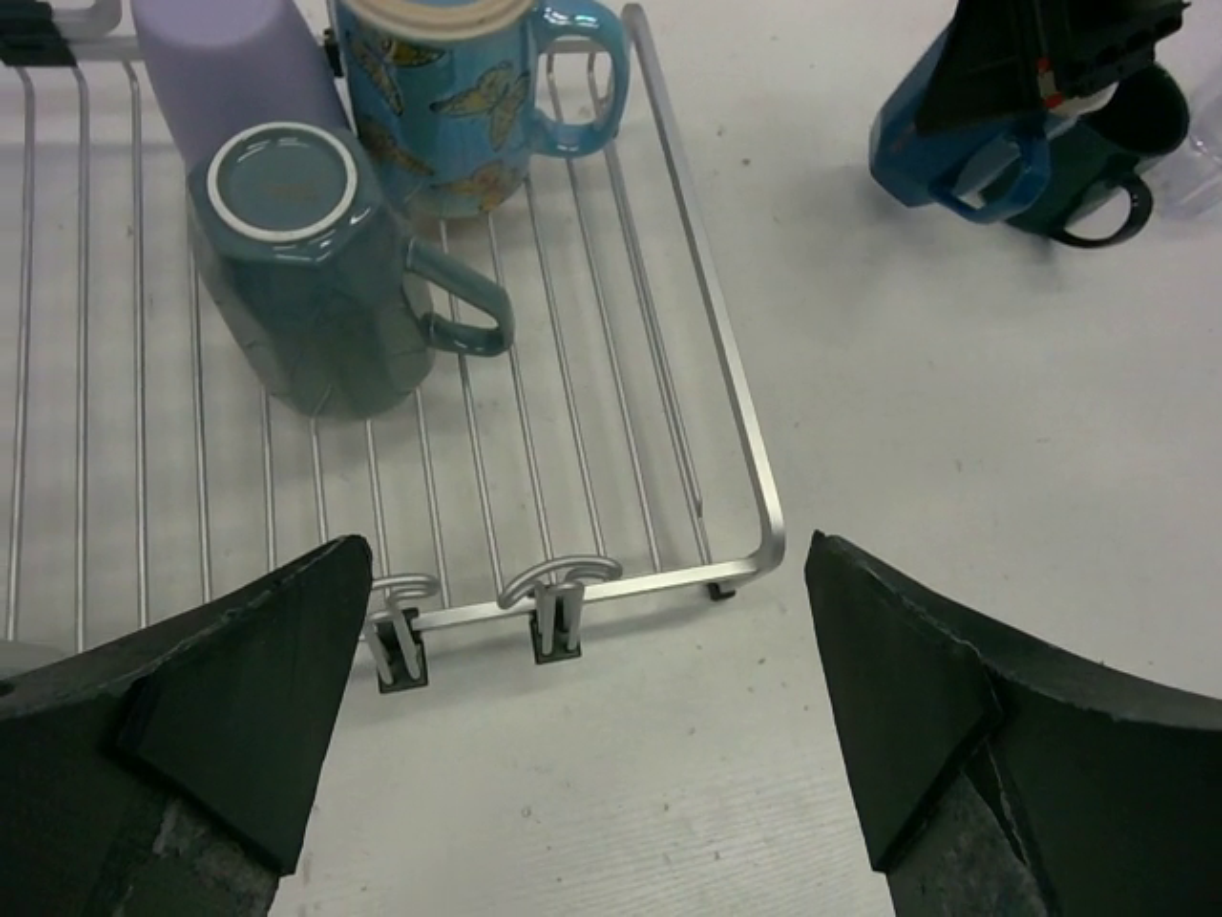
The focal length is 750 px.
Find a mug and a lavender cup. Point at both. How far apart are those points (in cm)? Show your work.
Mug: at (312, 268), depth ≈ 23.9 cm
Lavender cup: at (235, 65), depth ≈ 26.8 cm
Gap across the image ≈ 9.1 cm
Depth gap = 26.8 - 23.9 = 2.9 cm
Total distance = √(gap across the image² + depth gap²) = √(9.1² + 2.9²) = 9.6 cm
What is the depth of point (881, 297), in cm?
46.0
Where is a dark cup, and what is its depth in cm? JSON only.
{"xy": [1104, 153], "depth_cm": 42.7}
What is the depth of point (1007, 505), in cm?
42.8
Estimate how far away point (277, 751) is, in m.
0.117
